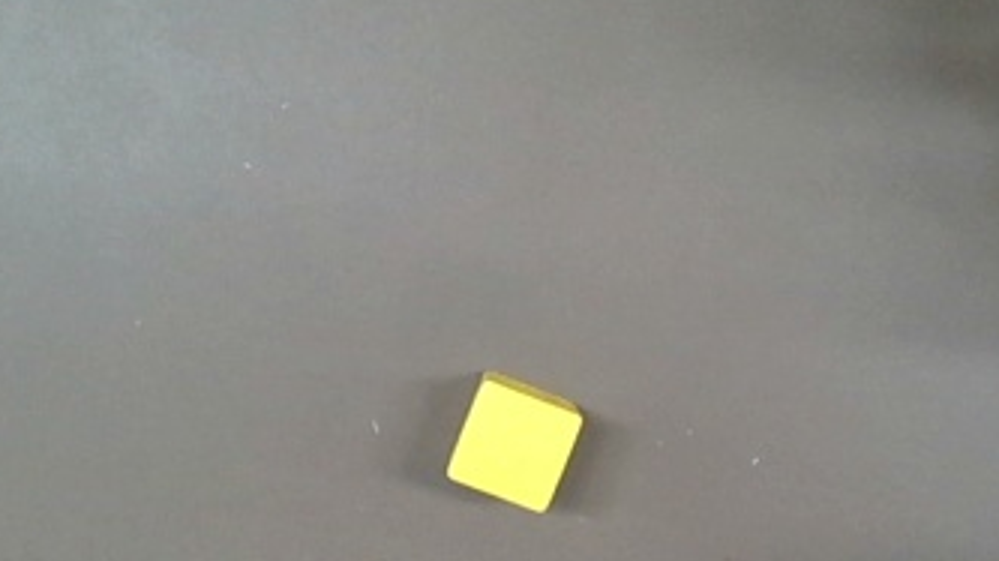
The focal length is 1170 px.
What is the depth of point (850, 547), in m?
0.589
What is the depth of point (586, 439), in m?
0.585
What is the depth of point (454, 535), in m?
0.592
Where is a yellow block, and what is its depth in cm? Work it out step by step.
Position in the image: (517, 436)
Edge pixels: (496, 494), (536, 391)
Span in the image = √((536 − 496)² + (494 − 391)²) = 110 px
True span ≈ 5.2 cm
Depth = focal length × true span ÷ span in the image = 1170 × 5.2 ÷ 110 = 55.3 cm
